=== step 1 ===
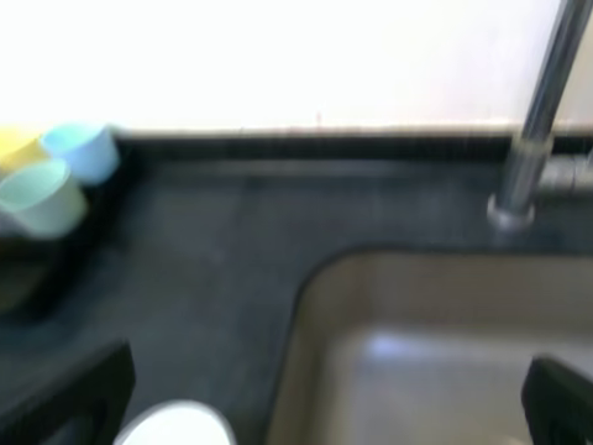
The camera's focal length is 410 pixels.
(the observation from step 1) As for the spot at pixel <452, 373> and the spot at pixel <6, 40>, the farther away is the spot at pixel <6, 40>.
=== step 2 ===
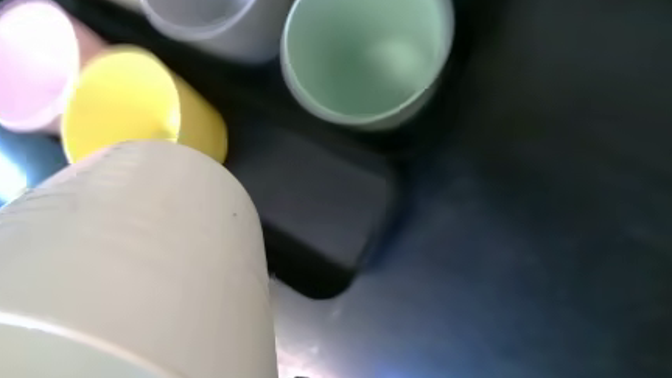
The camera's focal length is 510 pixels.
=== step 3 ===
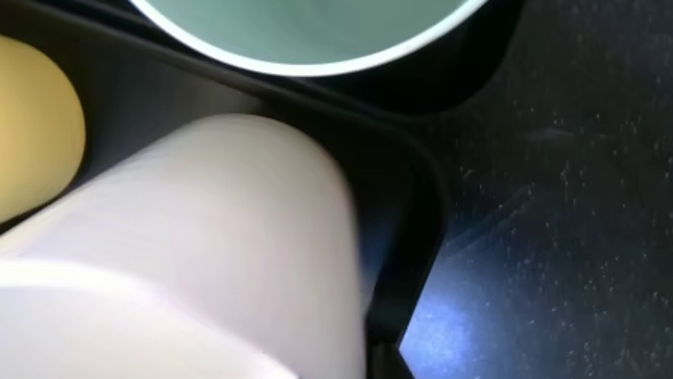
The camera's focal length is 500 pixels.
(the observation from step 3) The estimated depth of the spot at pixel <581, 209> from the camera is 146mm.
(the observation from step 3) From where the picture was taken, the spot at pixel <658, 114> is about 138mm away.
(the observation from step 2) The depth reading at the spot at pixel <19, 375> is 86mm.
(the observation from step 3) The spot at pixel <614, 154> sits 142mm from the camera.
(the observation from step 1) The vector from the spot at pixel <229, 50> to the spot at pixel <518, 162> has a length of 329mm.
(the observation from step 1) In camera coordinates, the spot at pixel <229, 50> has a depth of 460mm.
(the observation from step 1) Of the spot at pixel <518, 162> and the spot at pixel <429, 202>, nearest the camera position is the spot at pixel <518, 162>.
